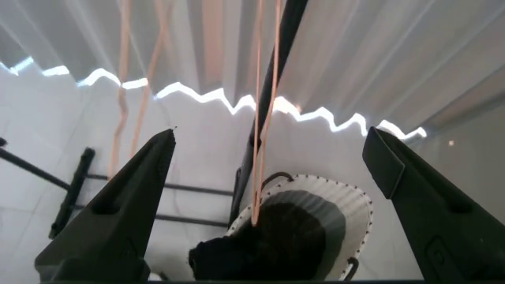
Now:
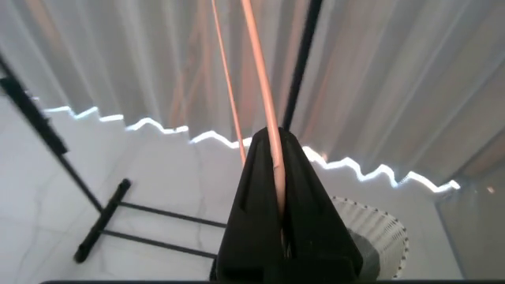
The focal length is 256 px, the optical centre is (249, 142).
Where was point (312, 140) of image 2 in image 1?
[286, 92]
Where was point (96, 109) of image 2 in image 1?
[32, 60]
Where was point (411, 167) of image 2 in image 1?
[384, 117]
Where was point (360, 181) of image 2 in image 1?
[333, 131]
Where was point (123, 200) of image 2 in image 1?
[90, 172]
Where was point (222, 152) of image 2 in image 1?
[192, 108]
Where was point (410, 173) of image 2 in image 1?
[383, 121]
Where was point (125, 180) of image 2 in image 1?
[87, 149]
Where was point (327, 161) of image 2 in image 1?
[301, 112]
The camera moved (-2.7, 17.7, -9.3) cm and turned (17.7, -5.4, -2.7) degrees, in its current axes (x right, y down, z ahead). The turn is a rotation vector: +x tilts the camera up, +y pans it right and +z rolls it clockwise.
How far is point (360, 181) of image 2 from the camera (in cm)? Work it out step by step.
Same point in image 1: (333, 131)
Lens distortion: small
With the camera's turn undone = (333, 131) rotated by (-17.7, 5.4, 2.7) degrees = (363, 218)
Disparity in y = 218 - 181 = 37 px
Pixels from centre = 218 - 142 = 76 px
Depth = (focal length · move down - pixels from centre · move ahead) / disparity = (256 · 17.7 - 76 · (-9.3)) / 37 = (4531.2 - (-706.8)) / 37 = 5238 / 37 = 141.6 cm
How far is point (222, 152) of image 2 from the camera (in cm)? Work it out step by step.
Same point in image 1: (192, 108)
Lens distortion: small
With the camera's turn undone = (192, 108) rotated by (-17.7, 5.4, 2.7) degrees = (217, 186)
Disparity in y = 186 - 152 = 34 px
Pixels from centre = 186 - 142 = 44 px
Depth = (focal length · move down - pixels from centre · move ahead) / disparity = (256 · 17.7 - 44 · (-9.3)) / 34 = (4531.2 - (-409.2)) / 34 = 4940.4 / 34 = 145.3 cm
